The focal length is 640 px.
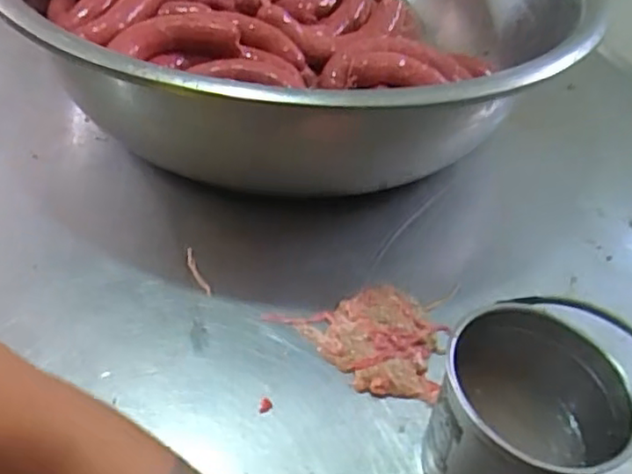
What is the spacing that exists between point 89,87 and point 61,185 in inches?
5.28

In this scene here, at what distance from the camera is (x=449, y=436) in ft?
1.65

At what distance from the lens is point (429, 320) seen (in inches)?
25.97

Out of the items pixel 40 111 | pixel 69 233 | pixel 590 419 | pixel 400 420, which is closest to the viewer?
pixel 590 419

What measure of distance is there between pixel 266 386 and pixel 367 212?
257 millimetres

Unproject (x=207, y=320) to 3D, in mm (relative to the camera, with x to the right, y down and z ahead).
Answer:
(-109, 83, 637)

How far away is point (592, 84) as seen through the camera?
1.02 m

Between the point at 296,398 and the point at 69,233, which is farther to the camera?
the point at 69,233

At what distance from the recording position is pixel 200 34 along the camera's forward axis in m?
0.73

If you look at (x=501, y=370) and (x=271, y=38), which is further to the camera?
(x=271, y=38)

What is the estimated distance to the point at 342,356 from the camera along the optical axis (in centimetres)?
62.6

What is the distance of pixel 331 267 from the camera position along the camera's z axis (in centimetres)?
72.8

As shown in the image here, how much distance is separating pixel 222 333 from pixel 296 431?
12.1cm

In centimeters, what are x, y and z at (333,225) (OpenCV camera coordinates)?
(2.0, -1.4, 75.5)

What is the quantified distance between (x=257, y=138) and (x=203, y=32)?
14.8cm

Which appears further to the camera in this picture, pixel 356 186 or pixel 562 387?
pixel 356 186

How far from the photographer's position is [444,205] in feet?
2.69

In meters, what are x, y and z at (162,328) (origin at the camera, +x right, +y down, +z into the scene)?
(-0.152, 0.090, 0.632)

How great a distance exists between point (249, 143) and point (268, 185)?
0.07 meters

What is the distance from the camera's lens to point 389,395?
60.6 cm

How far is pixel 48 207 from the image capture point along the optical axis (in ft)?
2.44

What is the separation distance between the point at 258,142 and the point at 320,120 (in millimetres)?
78

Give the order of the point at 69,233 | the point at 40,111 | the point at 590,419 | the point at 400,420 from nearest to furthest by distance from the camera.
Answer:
the point at 590,419, the point at 400,420, the point at 69,233, the point at 40,111
